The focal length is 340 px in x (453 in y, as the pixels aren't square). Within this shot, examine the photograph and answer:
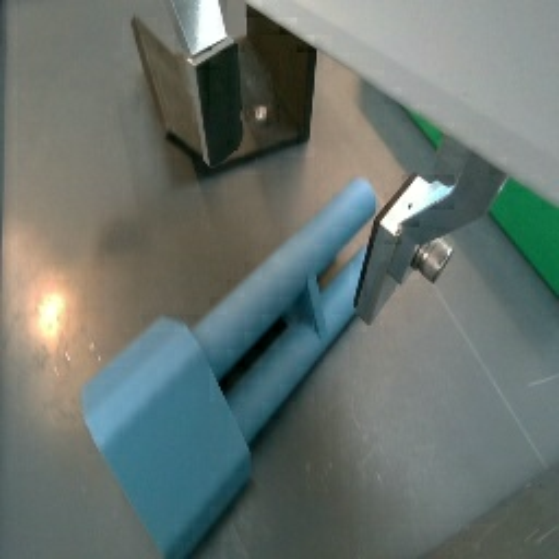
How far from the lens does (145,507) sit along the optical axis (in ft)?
0.373

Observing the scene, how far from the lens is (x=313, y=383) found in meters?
0.179

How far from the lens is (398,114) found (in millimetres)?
279

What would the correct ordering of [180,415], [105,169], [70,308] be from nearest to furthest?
[180,415], [70,308], [105,169]

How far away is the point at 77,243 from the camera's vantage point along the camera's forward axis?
0.218m

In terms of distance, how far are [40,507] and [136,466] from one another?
79 mm

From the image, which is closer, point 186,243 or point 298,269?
point 298,269

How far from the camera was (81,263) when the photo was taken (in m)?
0.212

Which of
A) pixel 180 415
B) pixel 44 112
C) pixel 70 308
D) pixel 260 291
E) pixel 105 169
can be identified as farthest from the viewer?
pixel 44 112

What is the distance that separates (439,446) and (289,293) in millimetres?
95

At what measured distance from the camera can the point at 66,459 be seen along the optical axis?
6.35 inches

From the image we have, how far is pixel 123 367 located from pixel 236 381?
6.4 cm

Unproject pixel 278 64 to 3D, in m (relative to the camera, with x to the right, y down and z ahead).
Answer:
(0.004, -0.126, 0.264)

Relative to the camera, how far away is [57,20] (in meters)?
0.341

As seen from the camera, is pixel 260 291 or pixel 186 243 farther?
pixel 186 243

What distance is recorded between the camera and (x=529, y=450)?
165 millimetres

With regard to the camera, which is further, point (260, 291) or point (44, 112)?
point (44, 112)

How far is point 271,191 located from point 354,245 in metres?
0.065

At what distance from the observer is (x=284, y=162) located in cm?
25.2

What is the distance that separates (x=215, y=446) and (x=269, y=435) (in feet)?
0.153

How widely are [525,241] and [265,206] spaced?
166mm

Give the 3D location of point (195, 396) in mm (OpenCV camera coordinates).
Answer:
(-28, 31, 122)

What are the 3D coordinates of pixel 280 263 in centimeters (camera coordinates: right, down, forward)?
(0.3, -0.5, 15.1)
